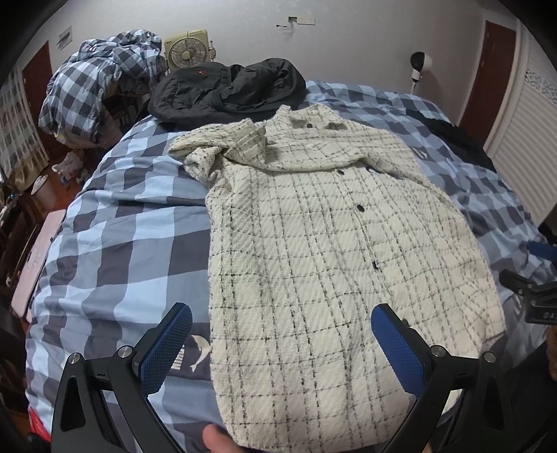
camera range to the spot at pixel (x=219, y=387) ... 19 centimeters.
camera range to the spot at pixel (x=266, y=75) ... 57 centimeters.
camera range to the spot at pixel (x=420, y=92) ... 166 centimeters.
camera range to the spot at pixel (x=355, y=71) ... 162 centimeters.
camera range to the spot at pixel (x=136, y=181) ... 41 centimeters.
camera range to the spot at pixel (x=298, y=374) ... 20 centimeters.
